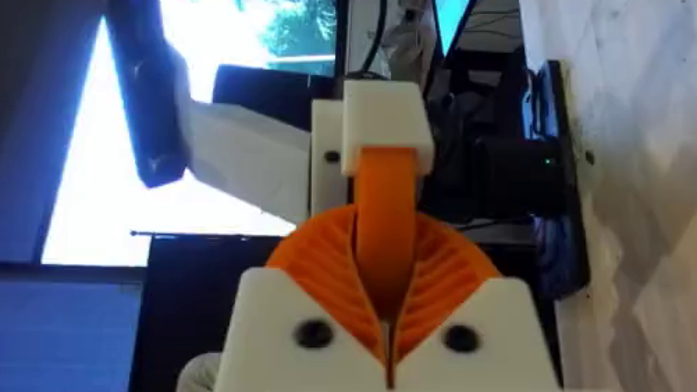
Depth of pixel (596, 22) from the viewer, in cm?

It's 36.6 centimetres away.

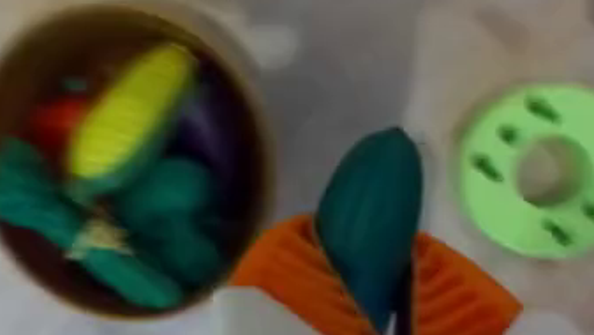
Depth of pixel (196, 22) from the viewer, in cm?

It's 36.2 centimetres away.

